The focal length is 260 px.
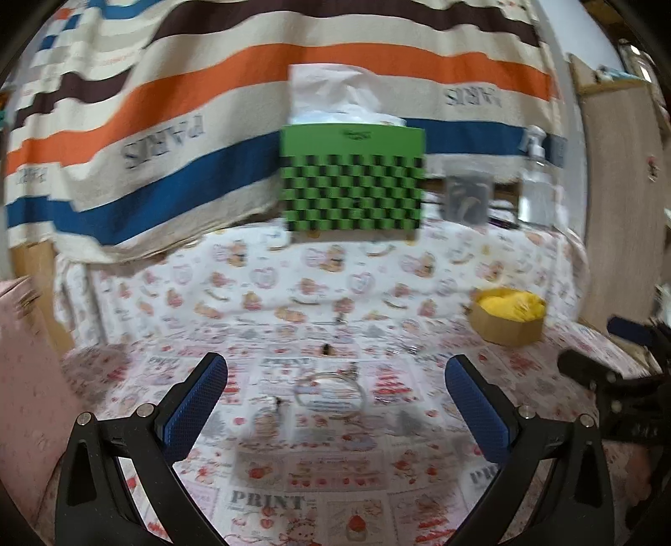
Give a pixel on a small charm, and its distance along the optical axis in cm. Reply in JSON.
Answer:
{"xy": [275, 404], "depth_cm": 21.3}

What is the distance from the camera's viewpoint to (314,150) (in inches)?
10.54

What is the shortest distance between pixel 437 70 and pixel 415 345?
18.09 inches

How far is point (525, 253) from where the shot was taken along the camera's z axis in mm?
339

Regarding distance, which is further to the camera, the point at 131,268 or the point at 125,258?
the point at 131,268

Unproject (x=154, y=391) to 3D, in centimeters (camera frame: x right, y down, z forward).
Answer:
(-19.9, 12.3, 21.5)

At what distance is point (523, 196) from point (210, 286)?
566mm

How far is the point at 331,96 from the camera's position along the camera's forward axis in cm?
30.0

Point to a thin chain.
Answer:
(405, 349)

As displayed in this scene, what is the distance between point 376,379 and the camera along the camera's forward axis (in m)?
0.25

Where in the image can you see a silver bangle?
(329, 395)

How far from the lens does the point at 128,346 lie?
28.8cm

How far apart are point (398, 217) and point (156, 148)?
330mm

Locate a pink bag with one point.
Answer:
[25,378]

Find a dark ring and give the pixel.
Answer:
[326,349]

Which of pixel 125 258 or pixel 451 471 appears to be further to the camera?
pixel 125 258

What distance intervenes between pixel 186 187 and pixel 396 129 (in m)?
0.27

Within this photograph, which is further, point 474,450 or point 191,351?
point 191,351

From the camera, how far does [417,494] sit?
12.3cm

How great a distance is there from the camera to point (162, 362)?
267 millimetres

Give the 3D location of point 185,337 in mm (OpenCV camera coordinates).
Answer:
(-214, 82, 320)

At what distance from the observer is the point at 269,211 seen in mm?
375
